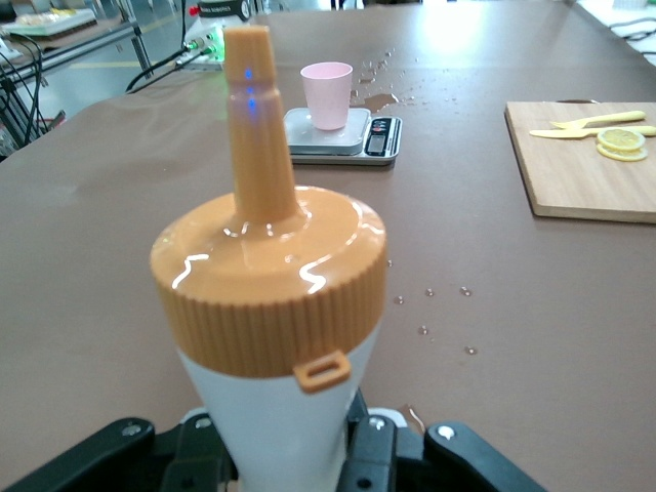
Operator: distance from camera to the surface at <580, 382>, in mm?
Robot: 315 millimeters
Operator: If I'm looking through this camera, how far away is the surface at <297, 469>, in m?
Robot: 0.105 meters
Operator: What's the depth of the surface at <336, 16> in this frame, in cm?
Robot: 147.0 centimeters
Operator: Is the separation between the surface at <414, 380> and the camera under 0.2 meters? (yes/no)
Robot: no
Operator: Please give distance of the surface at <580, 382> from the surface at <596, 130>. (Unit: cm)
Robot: 43.7 centimeters
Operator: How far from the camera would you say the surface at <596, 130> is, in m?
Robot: 0.585 meters
